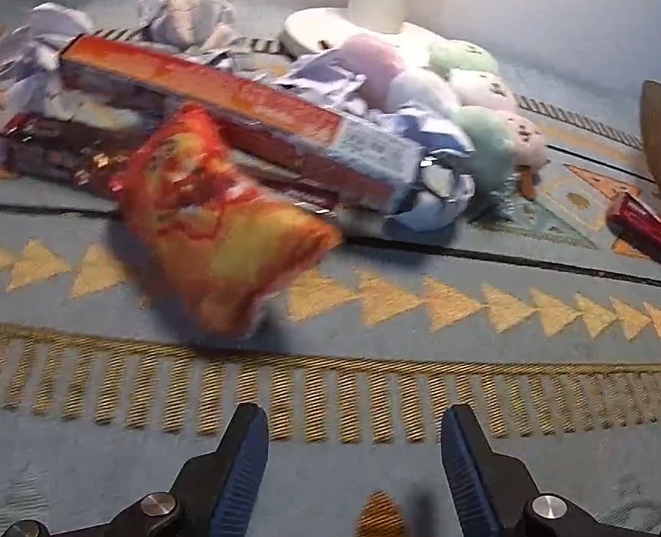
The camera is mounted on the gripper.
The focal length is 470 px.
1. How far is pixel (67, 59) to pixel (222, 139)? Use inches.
3.1 inches
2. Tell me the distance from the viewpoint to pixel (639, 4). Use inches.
15.0 inches
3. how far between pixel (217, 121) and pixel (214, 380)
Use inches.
3.7 inches
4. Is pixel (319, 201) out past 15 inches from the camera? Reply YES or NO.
NO
